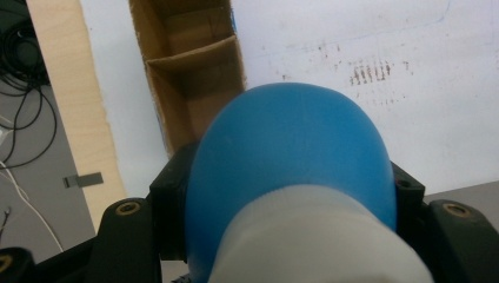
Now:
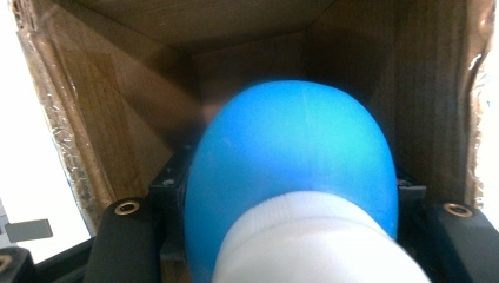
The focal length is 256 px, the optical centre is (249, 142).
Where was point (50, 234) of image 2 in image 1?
[101, 181]
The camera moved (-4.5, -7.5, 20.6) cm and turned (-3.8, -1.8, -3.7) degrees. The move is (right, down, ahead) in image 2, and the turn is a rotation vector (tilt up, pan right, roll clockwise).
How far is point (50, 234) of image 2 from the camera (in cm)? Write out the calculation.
In image 1: (101, 181)
Lens distortion: small
With the camera's turn undone = (101, 181) rotated by (3.8, 1.8, 3.7) degrees = (111, 154)
Shift in y = 154 - 234 = -80 px
Pixels from centre = 154 - 142 = 12 px
Depth = (focal length · move down - pixels from centre · move ahead) / shift = (256 · (-7.5) - 12 · 20.6) / (-80) = (-1920 - 247.2) / (-80) = -2167.2 / (-80) = 27.1 cm
